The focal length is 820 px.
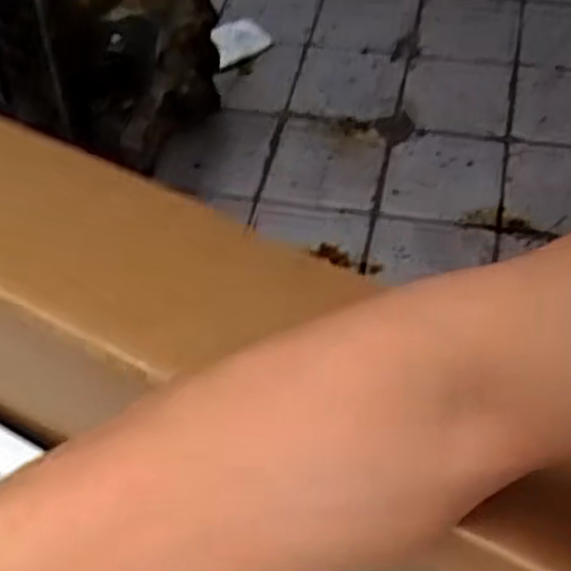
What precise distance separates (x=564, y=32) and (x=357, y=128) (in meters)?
0.363

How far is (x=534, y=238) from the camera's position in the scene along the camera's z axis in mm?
989

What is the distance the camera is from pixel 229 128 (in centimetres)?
115.1

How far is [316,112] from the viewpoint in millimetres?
1151

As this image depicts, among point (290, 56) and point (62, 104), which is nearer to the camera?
point (62, 104)

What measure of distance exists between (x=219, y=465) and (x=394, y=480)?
0.205 feet

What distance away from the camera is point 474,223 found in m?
1.008

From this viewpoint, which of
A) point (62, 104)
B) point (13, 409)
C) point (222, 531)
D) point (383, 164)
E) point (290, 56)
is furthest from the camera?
point (290, 56)

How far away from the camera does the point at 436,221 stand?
1011mm

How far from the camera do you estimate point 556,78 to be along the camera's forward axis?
112.7 centimetres

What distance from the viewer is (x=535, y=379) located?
274mm

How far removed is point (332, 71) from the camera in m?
1.192

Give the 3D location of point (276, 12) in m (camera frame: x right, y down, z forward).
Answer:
(-0.014, -0.452, 1.344)

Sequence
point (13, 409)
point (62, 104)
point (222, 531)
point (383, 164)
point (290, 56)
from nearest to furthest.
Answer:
1. point (222, 531)
2. point (13, 409)
3. point (62, 104)
4. point (383, 164)
5. point (290, 56)

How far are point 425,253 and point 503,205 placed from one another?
12.4 cm

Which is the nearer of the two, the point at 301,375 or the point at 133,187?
the point at 301,375

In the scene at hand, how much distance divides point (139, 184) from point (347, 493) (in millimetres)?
424

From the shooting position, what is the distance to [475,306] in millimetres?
299

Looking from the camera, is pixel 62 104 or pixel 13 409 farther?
pixel 62 104

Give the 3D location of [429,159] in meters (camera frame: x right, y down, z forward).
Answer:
(0.192, -0.168, 1.074)

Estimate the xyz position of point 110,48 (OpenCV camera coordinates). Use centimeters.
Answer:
(-18.5, -25.2, 87.4)

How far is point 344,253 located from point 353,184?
11.2 centimetres

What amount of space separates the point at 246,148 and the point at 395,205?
0.234 m
